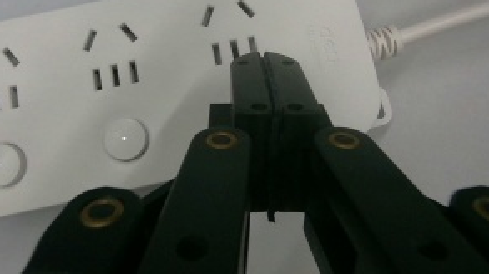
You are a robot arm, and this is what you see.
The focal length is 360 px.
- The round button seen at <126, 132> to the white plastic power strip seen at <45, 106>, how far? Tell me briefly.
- Straight line: 3.0 cm.
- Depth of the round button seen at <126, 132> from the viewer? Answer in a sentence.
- I'd say 12.1 cm.
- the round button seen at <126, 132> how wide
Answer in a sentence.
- My estimate is 1.4 cm.
